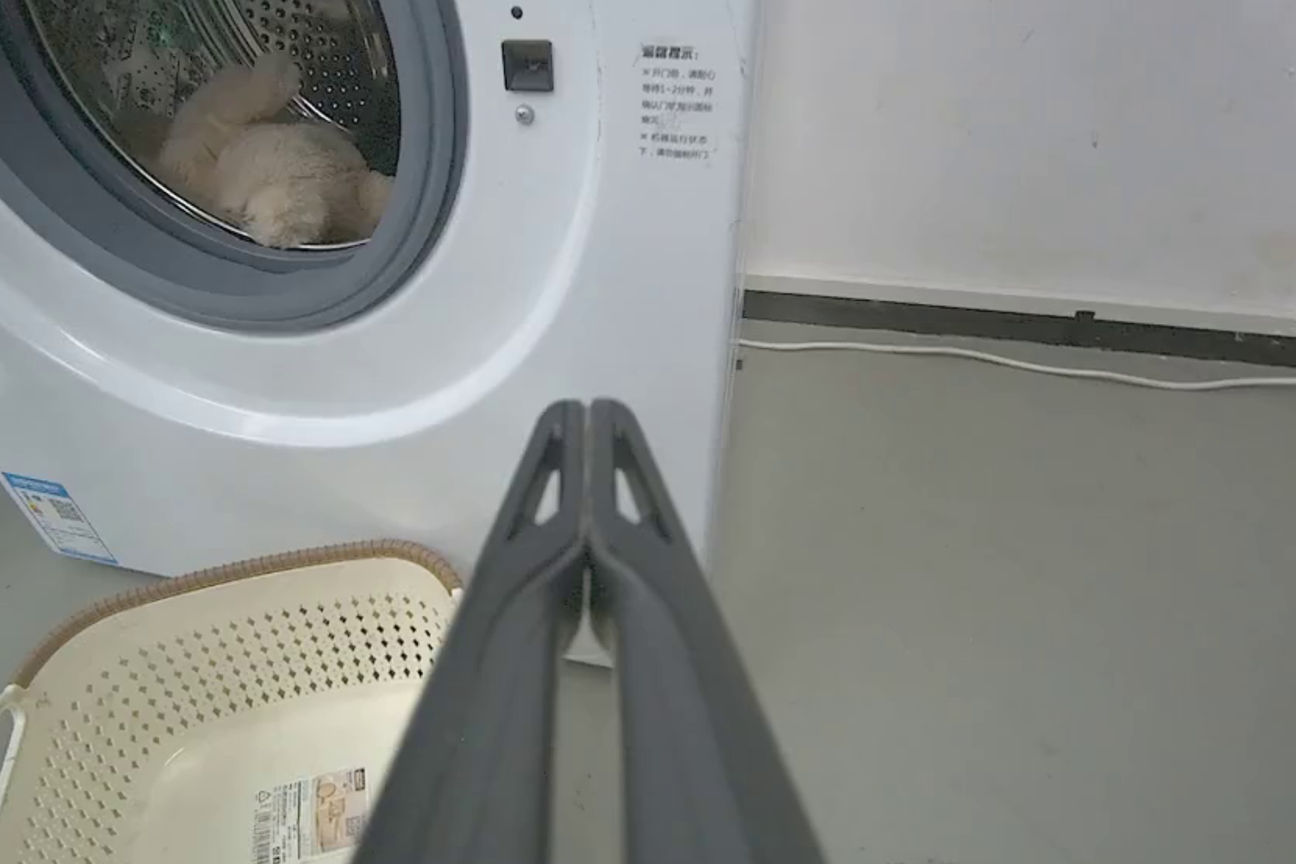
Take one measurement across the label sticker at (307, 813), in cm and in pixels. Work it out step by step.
True size ≈ 5.9 cm
Endpoints: (300, 781), (318, 857)
Size in pixels = √((318 − 300)² + (857 − 781)²) = 78 px
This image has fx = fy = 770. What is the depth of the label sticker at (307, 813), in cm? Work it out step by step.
Distance from the camera = focal length × true size ÷ size in pixels = 770 × 5.9 ÷ 78 = 58.2 cm
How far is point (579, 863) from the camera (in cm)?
55.3
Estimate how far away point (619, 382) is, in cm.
43.4
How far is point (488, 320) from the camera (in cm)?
45.4
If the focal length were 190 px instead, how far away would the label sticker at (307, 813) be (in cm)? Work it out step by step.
Distance from the camera = focal length × true size ÷ size in pixels = 190 × 5.9 ÷ 78 = 14.4 cm
